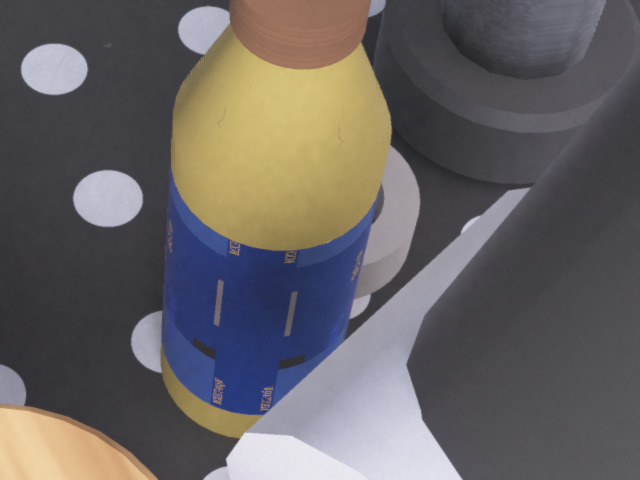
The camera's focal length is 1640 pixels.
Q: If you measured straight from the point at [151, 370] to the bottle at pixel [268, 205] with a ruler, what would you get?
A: 12.0 centimeters
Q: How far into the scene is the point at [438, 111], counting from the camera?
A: 50.7 centimeters
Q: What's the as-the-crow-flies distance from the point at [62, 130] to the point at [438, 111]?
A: 11.9 centimeters
